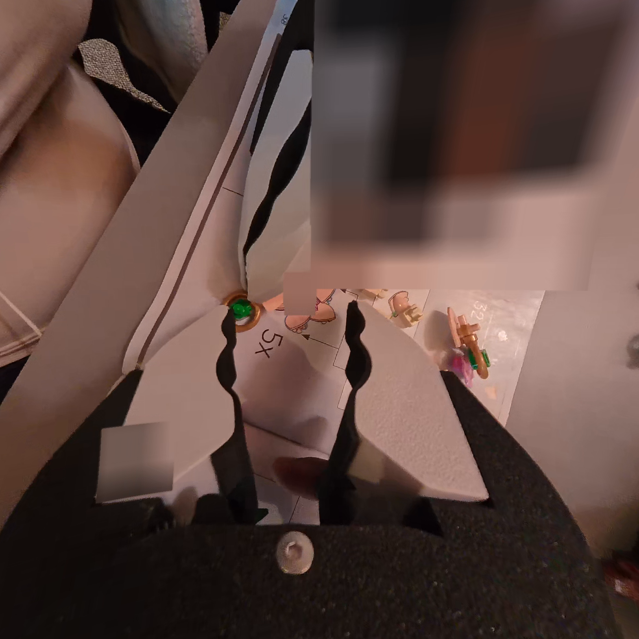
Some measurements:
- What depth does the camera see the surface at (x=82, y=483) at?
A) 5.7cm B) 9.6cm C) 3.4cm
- A
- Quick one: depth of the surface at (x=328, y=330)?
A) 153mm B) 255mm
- A
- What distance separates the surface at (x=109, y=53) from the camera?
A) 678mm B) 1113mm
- A
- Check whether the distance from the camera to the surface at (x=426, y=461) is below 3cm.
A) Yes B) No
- B
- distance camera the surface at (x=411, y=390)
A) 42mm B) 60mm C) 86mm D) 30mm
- C
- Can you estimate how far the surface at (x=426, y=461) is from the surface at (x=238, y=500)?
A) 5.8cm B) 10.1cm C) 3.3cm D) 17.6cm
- B
